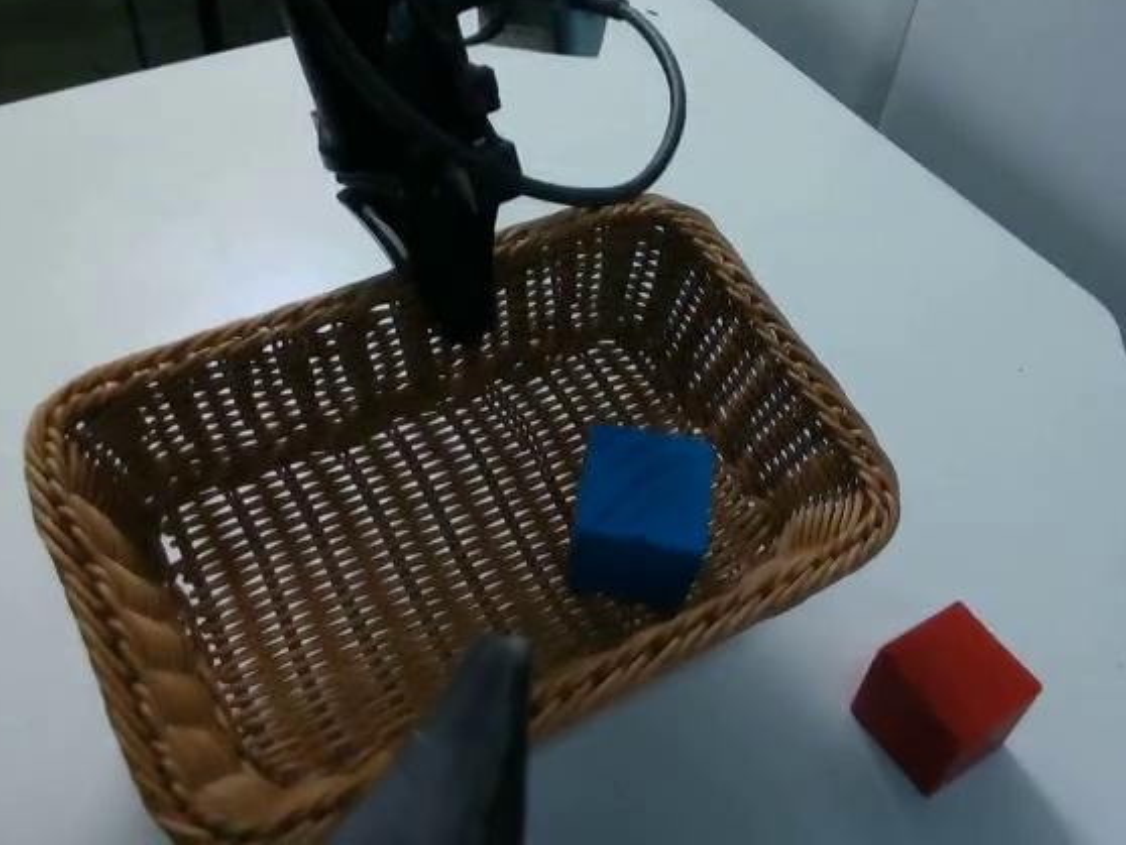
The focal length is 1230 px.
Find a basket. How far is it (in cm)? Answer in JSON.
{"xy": [295, 501], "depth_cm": 54.7}
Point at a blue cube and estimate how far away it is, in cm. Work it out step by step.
Position in the image: (642, 533)
Opposite edges: (578, 509), (710, 527)
Size in the image = sqrt((710 - 578)**2 + (527 - 509)**2) = 133 px
Real size ~ 4.9 cm
Distance from the camera = focal length * real size / size in the image = 1230 * 4.9 / 133 = 45.3 cm
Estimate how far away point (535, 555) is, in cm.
52.7
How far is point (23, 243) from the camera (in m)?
0.70
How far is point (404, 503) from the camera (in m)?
0.55
